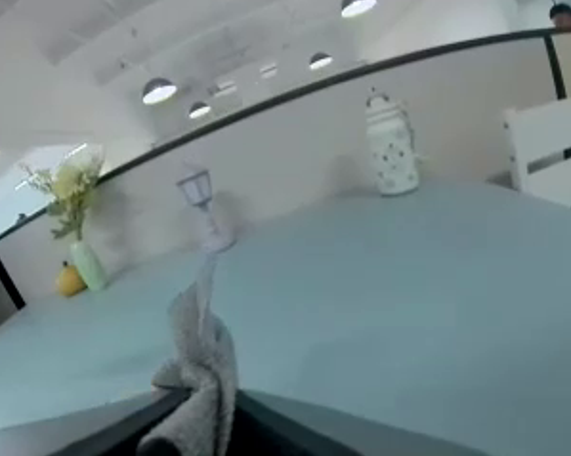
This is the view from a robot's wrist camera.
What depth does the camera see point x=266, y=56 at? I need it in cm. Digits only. 513.6
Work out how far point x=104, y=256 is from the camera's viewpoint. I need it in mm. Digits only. 654
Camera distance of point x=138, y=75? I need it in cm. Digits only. 448.1
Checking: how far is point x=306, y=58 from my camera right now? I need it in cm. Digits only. 522.5
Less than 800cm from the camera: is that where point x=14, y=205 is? yep
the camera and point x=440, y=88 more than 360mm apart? yep
